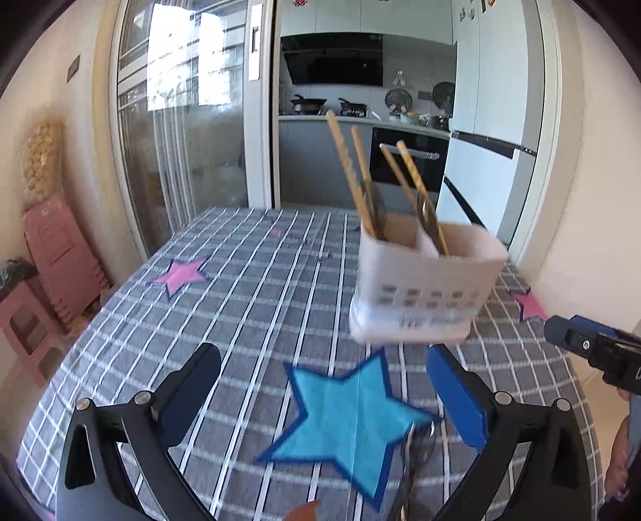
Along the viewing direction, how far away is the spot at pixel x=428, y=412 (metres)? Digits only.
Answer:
0.201
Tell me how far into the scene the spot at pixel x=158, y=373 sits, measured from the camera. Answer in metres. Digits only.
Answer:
0.220
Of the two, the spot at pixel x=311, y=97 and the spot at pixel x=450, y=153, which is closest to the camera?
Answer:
spot at pixel x=450, y=153
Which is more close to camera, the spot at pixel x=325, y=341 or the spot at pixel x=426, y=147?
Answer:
spot at pixel x=325, y=341
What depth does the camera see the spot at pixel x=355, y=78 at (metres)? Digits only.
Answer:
1.720
